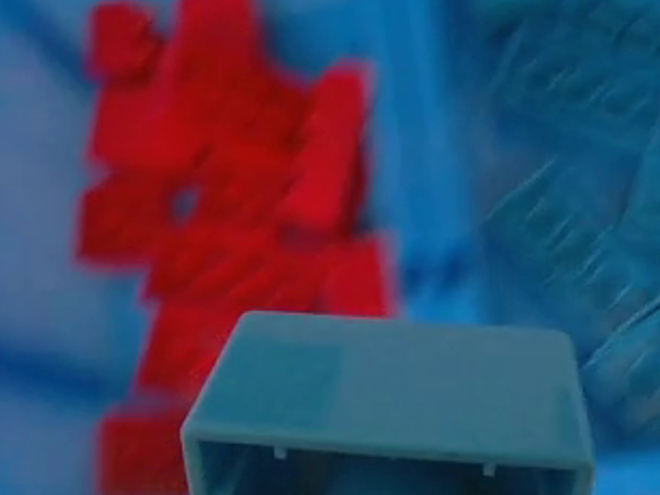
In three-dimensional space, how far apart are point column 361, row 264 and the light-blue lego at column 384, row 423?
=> 0.249 m
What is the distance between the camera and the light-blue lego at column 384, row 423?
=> 0.065 m
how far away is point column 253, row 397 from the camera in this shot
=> 0.068 m
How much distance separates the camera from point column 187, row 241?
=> 0.329 m
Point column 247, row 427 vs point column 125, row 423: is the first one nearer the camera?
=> yes
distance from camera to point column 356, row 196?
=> 0.321 m
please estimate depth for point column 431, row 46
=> 0.236 m
